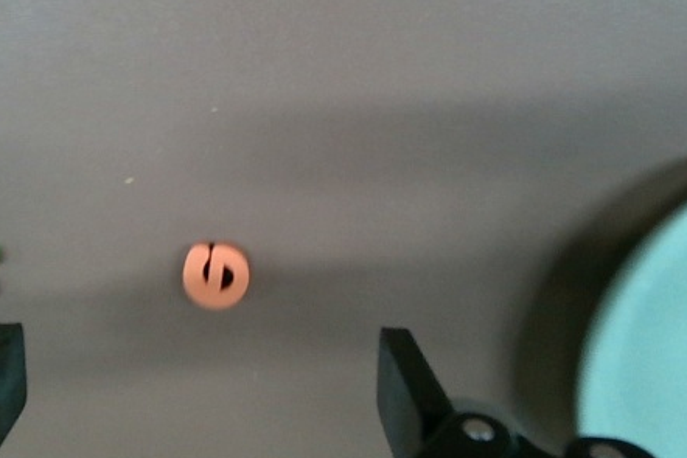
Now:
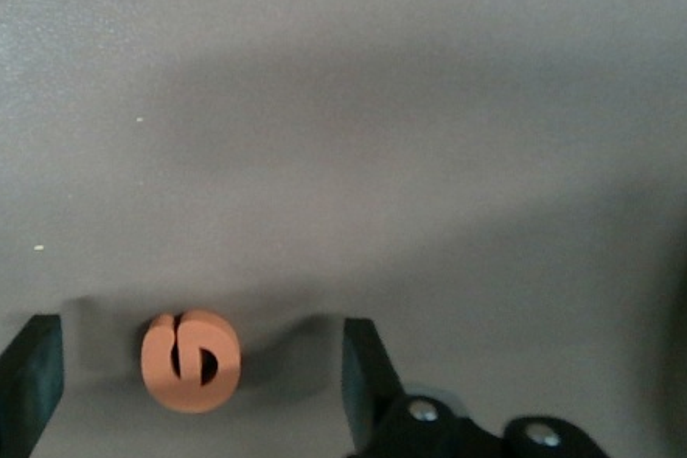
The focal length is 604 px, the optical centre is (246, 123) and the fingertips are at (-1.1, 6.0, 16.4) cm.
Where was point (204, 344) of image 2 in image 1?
[227, 264]
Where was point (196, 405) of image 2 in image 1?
[214, 302]
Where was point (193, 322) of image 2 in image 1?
[223, 249]
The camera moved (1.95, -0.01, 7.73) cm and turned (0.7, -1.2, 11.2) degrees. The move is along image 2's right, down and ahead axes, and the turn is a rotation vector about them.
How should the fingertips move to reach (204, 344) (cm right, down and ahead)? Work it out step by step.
Same point in image 1: (227, 264)
Lens distortion: small
Without the rotation = (227, 264) rotated by (-0.7, 1.2, -11.2) degrees = (268, 272)
Disparity in y = 272 - 344 = -72 px
Pixels from centre = 272 - 123 = 149 px
Depth = (focal length * move down - pixels from centre * move ahead) / disparity = (604 * (-0.01) - 149 * 7.73) / (-72) = (-6.04 - 1151.77) / (-72) = -1157.81 / (-72) = 16.1 cm
Right of the camera = (x - centre x) * depth / focal length = (204 - 246) * 16.1 / 604 = -1.1 cm
Down from the camera = (y - centre y) * depth / focal length = (344 - 123) * 16.1 / 604 = 5.9 cm
From the fingertips = (right, down, depth) - fingertips = (-1.1, 5.9, 16.1) - (-1.1, 6.0, 16.4) = (0.0, -0.1, -0.3) cm
Between the fingers? yes
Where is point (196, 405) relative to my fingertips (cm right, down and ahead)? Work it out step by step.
Same point in image 1: (214, 302)
Lens distortion: small
Without the rotation = (214, 302) rotated by (-0.7, 1.2, -11.2) degrees = (263, 312)
Disparity in y = 312 - 405 = -93 px
Pixels from centre = 312 - 123 = 189 px
Depth = (focal length * move down - pixels from centre * move ahead) / disparity = (604 * (-0.01) - 189 * 7.73) / (-93) = (-6.04 - 1460.97) / (-93) = -1467.01 / (-93) = 15.8 cm
Right of the camera = (x - centre x) * depth / focal length = (196 - 246) * 15.8 / 604 = -1.3 cm
Down from the camera = (y - centre y) * depth / focal length = (405 - 123) * 15.8 / 604 = 7.4 cm
From the fingertips = (right, down, depth) - fingertips = (-1.3, 7.4, 15.8) - (-1.1, 6.0, 16.4) = (-0.2, 1.4, -0.6) cm
Between the fingers? maybe
